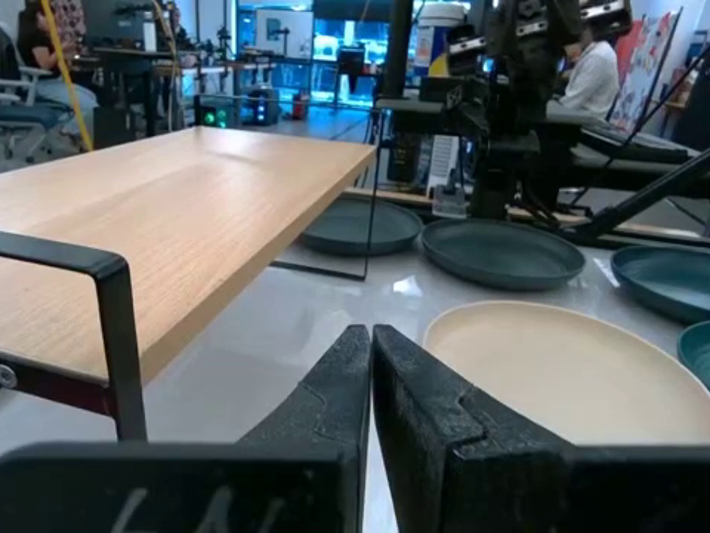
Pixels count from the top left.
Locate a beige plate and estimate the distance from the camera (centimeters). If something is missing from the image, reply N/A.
[565, 369], 39.8 cm
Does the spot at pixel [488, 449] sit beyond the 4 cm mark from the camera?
Yes
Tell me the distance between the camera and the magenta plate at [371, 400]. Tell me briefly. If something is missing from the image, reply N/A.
N/A
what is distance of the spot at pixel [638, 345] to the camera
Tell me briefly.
That's 40.6 cm.
